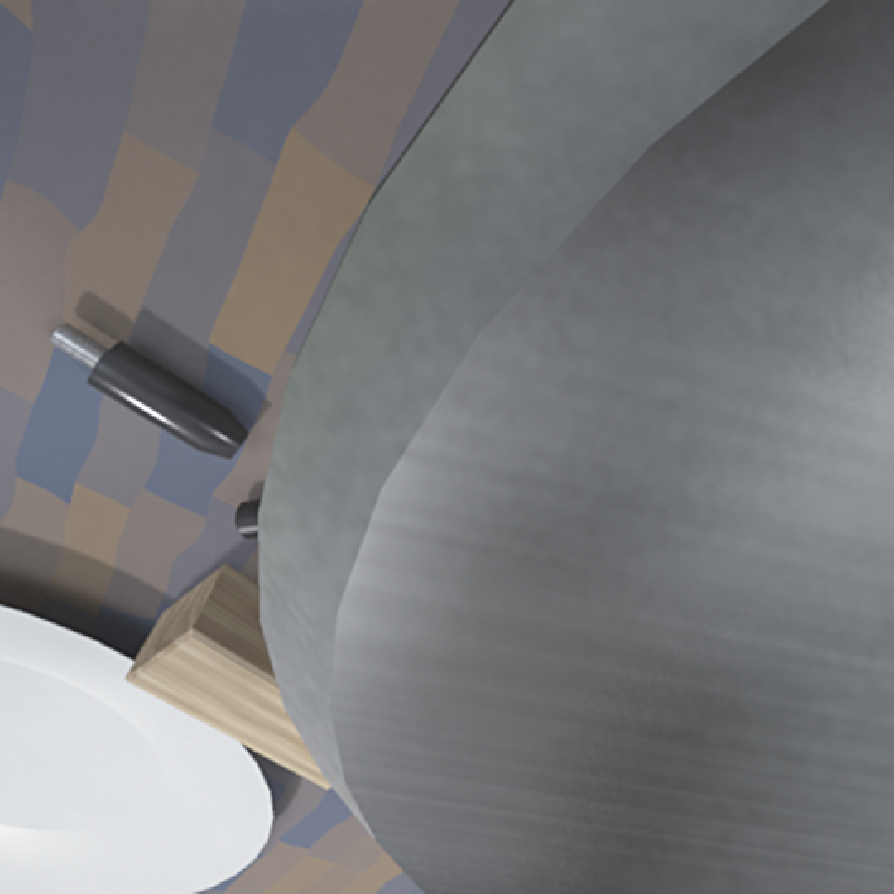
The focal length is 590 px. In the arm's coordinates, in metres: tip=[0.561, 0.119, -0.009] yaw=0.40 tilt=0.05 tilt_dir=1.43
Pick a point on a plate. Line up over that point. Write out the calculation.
Plate: pixel (45, 762)
Where the gripper would land: (555, 446)
Gap right in the picture ~ -0.176 m
Gap up in the picture ~ -0.143 m
Picture right, in the arm's axes = (cos(yaw), sin(yaw)) = (cos(0.40), sin(0.40)) = (0.921, 0.389)
Picture up, in the arm's axes = (-sin(yaw), cos(yaw)) = (-0.389, 0.921)
Move = gap right * picture right + gap up * picture up = -0.176 * (0.921, 0.389) + (-0.143) * (-0.389, 0.921) = (-0.106, -0.200) m
Goal = tip + move = (0.561, 0.119) + (-0.106, -0.200) = (0.455, -0.081) m
Distance to move = sqrt((-0.106)**2 + (-0.200)**2) = 0.226 m
Lined up to begin with (within 0.02 m)? 0.226 >= 0.02, so no
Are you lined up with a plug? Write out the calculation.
Plug: pixel (154, 393)
Where the gripper would land: (555, 446)
Gap right in the picture ~ -0.090 m
Gap up in the picture ~ 0.018 m
Picture right, in the arm's axes = (cos(yaw), sin(yaw)) = (cos(0.40), sin(0.40)) = (0.921, 0.389)
Picture up, in the arm's axes = (-sin(yaw), cos(yaw)) = (-0.389, 0.921)
Move = gap right * picture right + gap up * picture up = -0.090 * (0.921, 0.389) + 0.018 * (-0.389, 0.921) = (-0.090, -0.018) m
Goal = tip + move = (0.561, 0.119) + (-0.090, -0.018) = (0.471, 0.101) m
Distance to move = sqrt((-0.090)**2 + (-0.018)**2) = 0.092 m
Lined up (within 0.02 m)? 0.092 >= 0.02, so no
